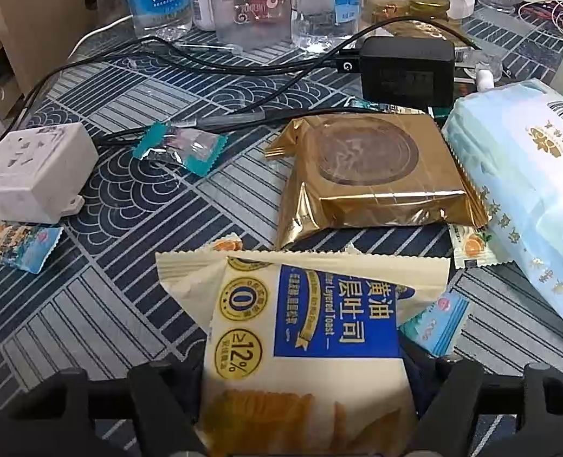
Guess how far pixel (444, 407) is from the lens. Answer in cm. 7 centimeters
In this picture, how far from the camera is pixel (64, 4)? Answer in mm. 460 millimeters
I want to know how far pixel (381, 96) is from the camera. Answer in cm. 26 centimeters
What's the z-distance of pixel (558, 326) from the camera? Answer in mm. 156 millimeters
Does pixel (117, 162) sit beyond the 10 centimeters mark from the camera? yes
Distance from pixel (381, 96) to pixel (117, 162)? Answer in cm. 19 centimeters
